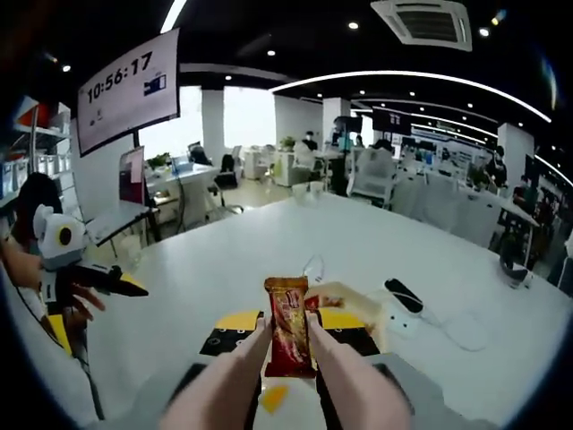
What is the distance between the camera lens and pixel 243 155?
14.993 ft

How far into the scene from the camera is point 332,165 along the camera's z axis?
12.536 ft

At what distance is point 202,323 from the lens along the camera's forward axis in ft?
1.001

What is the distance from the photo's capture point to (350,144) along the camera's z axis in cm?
350.3

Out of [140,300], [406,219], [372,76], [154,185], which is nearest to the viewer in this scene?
[140,300]

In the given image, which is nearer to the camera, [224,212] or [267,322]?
[267,322]

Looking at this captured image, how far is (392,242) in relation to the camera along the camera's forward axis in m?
0.578

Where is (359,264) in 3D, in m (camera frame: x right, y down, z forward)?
(0.188, 0.116, 0.481)

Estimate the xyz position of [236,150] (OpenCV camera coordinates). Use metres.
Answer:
(-0.720, -0.972, 2.370)

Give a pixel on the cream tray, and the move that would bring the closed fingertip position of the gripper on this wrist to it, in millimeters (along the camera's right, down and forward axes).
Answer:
[354, 302], offset (119, 108, 219)

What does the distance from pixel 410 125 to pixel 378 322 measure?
2.809 metres

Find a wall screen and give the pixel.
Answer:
(127, 87)

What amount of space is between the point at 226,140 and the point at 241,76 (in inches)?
72.20

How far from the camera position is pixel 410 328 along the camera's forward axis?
278 mm

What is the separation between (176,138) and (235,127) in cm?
164.6

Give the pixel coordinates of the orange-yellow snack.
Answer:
[273,398]

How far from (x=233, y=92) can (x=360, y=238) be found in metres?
5.263

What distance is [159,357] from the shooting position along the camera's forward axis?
212mm

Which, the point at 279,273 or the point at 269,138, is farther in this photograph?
the point at 269,138

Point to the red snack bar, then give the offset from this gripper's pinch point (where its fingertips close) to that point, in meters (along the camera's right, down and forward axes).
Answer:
(288, 327), offset (-0.012, 0.013, -0.018)

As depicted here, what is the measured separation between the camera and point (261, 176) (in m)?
4.581
